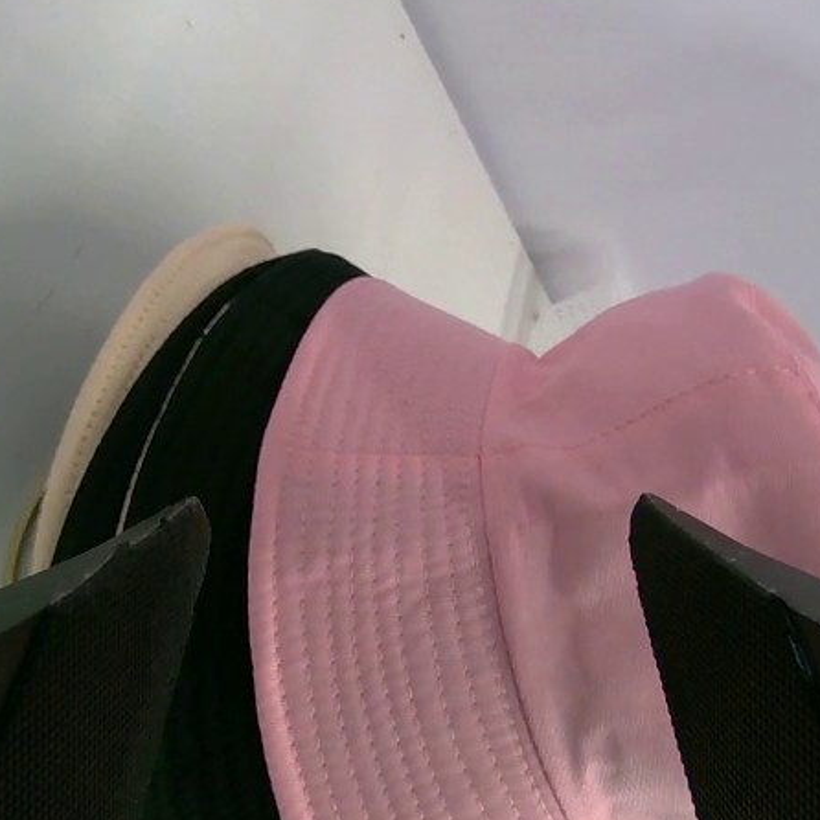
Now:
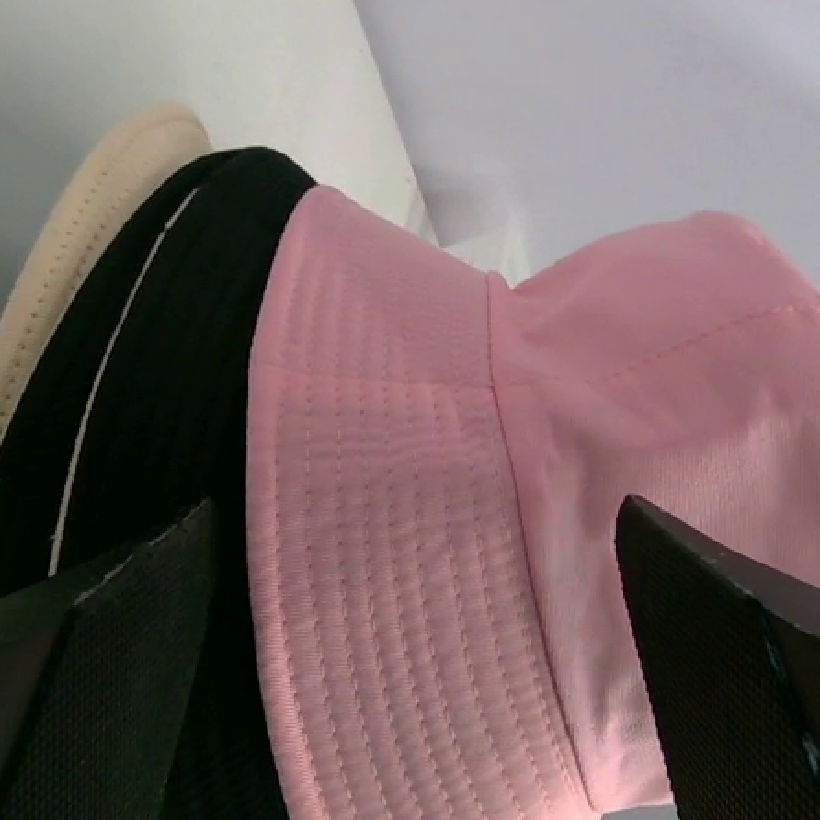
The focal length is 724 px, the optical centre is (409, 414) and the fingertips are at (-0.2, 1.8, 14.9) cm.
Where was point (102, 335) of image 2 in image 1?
[142, 432]
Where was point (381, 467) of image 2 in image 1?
[366, 531]
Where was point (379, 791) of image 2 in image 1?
out of view
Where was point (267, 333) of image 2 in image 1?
[280, 417]
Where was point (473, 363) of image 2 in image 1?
[465, 433]
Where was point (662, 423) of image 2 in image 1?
[625, 486]
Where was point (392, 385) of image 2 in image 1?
[386, 457]
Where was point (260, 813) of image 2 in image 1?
out of view
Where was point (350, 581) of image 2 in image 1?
[336, 631]
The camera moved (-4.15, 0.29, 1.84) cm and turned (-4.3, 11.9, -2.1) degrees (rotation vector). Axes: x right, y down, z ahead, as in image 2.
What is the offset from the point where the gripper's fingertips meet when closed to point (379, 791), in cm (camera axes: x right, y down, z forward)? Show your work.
Same point in image 1: out of view, so can't triangulate
Depth ~ 16.1 cm
Right of the camera = (x - centre x) * depth / focal length = (379 - 409) * 16.1 / 724 = -0.7 cm
Down from the camera = (y - centre y) * depth / focal length = (791 - 414) * 16.1 / 724 = 8.4 cm
From the fingertips = (right, down, depth) - fingertips = (-0.7, 8.4, 16.1) - (-0.2, 1.8, 14.9) = (-0.5, 6.6, 1.2) cm
Between the fingers? no
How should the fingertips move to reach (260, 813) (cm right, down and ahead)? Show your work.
Same point in image 1: out of view, so can't triangulate
Depth ~ 15.7 cm
Right of the camera ~ -3.2 cm
Down from the camera ~ 8.8 cm
From the fingertips = (right, down, depth) - fingertips = (-3.2, 8.8, 15.7) - (-0.2, 1.8, 14.9) = (-3.0, 7.0, 0.8) cm
Between the fingers? no
